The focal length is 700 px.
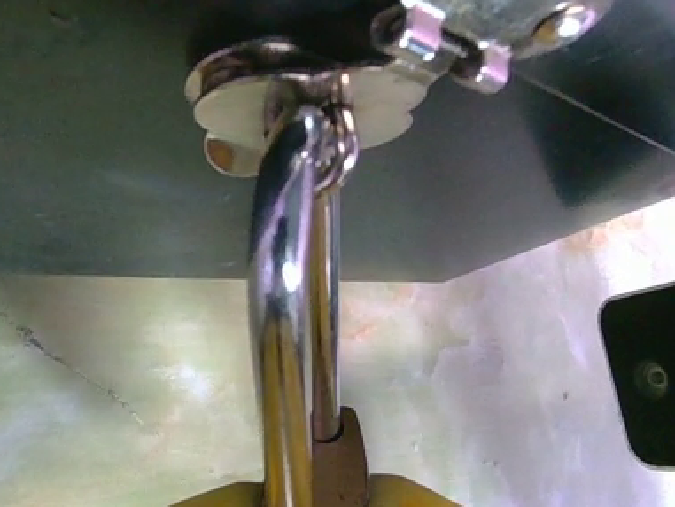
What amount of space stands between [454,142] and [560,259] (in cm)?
21.4

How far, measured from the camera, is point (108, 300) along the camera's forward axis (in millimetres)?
129

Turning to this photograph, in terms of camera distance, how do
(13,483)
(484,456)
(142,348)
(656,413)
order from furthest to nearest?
(484,456), (656,413), (142,348), (13,483)

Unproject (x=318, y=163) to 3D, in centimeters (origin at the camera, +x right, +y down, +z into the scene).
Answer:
(-0.2, -0.8, 6.0)

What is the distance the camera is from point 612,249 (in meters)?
0.345

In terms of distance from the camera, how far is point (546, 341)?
26.8cm

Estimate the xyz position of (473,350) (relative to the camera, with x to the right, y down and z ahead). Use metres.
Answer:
(0.044, 0.031, 0.226)

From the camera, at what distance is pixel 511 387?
23.9 cm

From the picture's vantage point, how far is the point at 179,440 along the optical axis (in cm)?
13.5

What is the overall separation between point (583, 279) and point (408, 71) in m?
0.267

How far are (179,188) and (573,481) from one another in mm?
220

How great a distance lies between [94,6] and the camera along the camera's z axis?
51 mm

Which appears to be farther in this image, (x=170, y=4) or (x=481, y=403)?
(x=481, y=403)

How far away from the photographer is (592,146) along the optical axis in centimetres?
10.8

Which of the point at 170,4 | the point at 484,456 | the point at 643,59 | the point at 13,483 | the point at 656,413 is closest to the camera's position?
the point at 170,4

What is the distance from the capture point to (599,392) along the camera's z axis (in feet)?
0.969

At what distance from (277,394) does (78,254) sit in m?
0.061

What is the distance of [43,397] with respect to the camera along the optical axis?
11.6 cm

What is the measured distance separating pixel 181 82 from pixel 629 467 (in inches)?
11.65

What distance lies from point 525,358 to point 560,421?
0.103 ft

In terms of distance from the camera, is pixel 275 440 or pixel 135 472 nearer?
pixel 275 440

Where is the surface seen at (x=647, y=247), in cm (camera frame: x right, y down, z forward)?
(16.9, -0.3, 38.9)

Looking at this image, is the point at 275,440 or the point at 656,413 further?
the point at 656,413
